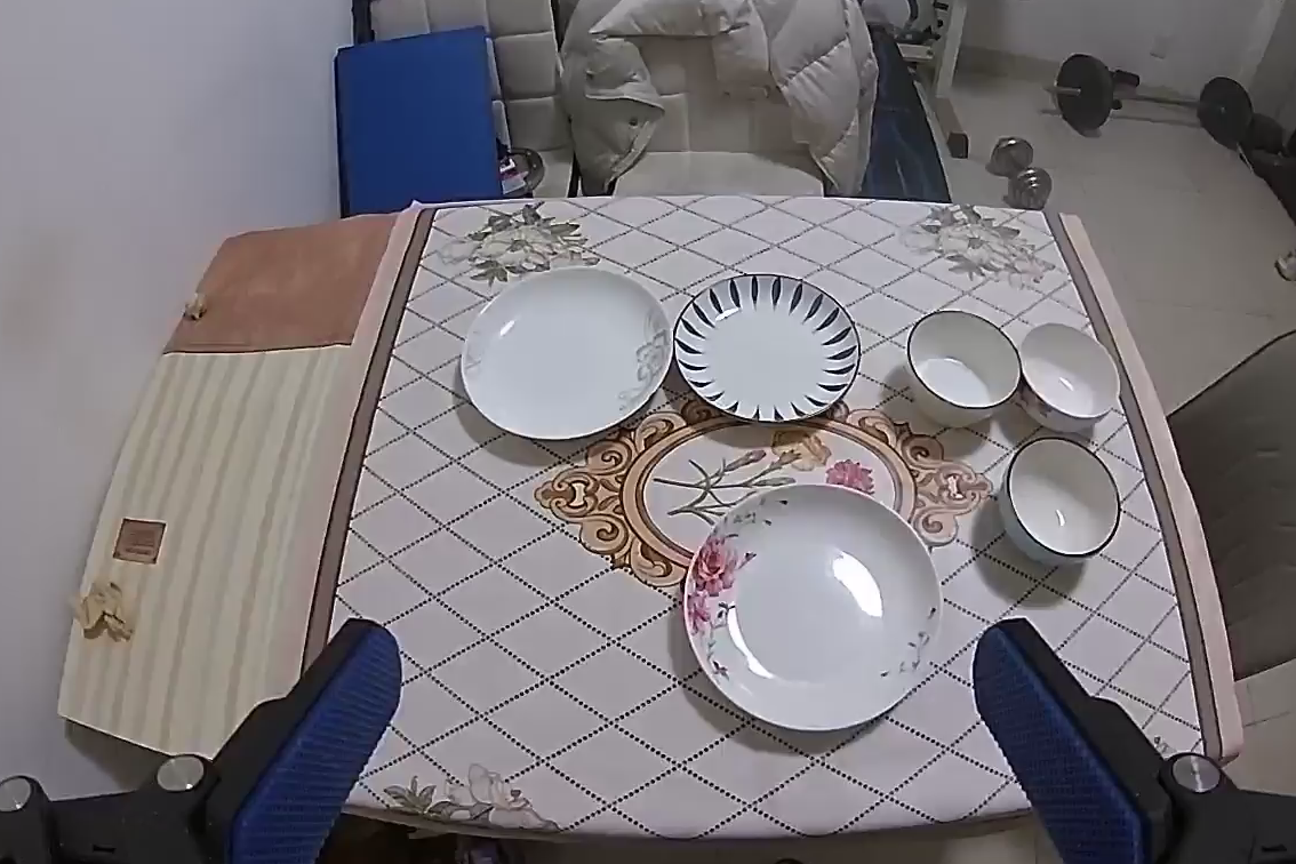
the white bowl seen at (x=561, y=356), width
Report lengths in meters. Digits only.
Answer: 0.219
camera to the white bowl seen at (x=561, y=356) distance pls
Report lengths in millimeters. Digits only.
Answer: 700
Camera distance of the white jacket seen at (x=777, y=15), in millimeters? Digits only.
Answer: 1098
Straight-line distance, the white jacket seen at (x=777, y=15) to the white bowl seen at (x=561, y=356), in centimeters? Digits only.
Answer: 82.6
